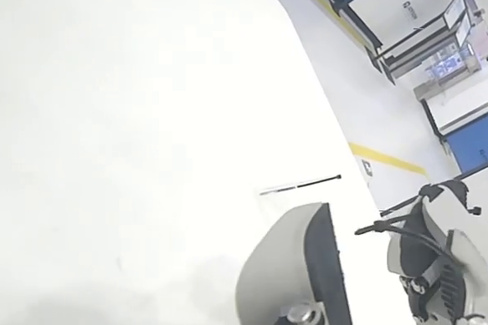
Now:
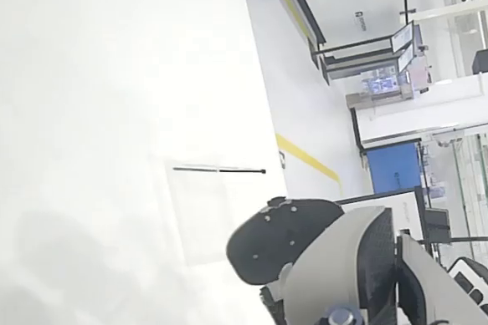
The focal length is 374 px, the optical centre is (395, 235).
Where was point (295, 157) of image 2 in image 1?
[378, 162]
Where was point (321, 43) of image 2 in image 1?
[378, 46]
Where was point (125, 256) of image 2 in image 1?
[236, 279]
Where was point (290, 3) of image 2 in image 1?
[342, 20]
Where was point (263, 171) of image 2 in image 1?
[339, 177]
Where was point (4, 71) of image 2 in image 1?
[106, 145]
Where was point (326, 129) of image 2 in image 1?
[402, 127]
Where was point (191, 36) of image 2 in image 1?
[251, 73]
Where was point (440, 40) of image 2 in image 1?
out of view
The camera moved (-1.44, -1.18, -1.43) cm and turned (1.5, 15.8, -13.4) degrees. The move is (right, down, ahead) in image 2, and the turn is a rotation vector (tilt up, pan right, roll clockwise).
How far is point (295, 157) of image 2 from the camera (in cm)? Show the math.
In image 1: (378, 162)
Lens distortion: small
Without the rotation = (378, 162) rotated by (-1.5, -15.8, 13.4) degrees = (289, 155)
Disparity in x = 289 - 295 = -6 px, too small to triangulate
Depth ≈ 237.8 cm
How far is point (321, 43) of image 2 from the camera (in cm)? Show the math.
In image 1: (378, 46)
Lens distortion: small
Without the rotation = (378, 46) rotated by (-1.5, -15.8, 13.4) degrees = (318, 41)
Disparity in x = 318 - 321 = -3 px, too small to triangulate
Depth ≈ 345.0 cm
